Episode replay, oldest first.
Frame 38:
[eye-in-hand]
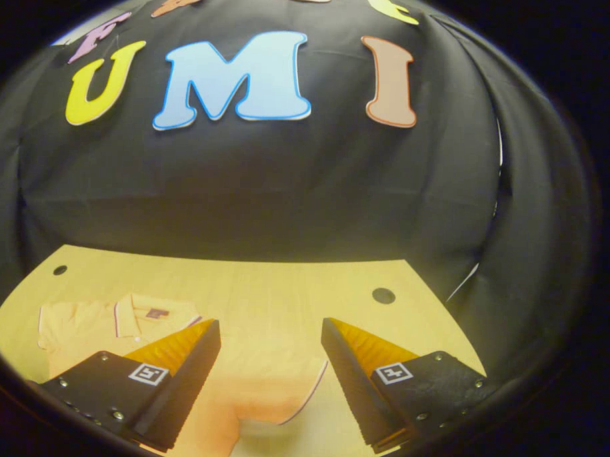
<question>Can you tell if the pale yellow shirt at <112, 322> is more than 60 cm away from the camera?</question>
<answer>No.</answer>
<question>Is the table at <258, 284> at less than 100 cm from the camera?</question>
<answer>Yes.</answer>
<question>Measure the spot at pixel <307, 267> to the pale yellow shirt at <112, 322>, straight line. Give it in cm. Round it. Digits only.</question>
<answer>47</answer>
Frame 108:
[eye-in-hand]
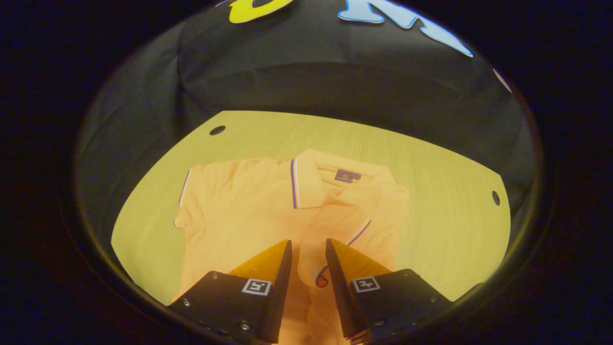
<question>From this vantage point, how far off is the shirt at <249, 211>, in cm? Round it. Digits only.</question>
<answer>21</answer>
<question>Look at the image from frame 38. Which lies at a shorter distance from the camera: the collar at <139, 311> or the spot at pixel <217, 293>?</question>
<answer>collar at <139, 311></answer>
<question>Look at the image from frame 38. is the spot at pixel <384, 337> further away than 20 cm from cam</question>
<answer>Yes.</answer>
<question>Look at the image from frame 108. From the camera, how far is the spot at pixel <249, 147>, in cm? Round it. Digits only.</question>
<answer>34</answer>
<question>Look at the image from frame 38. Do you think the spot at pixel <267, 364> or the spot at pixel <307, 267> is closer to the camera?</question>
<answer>spot at pixel <267, 364></answer>
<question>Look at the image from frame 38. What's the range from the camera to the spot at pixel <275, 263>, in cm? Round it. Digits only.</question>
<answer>54</answer>
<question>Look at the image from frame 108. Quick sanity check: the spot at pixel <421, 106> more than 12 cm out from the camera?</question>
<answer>Yes.</answer>
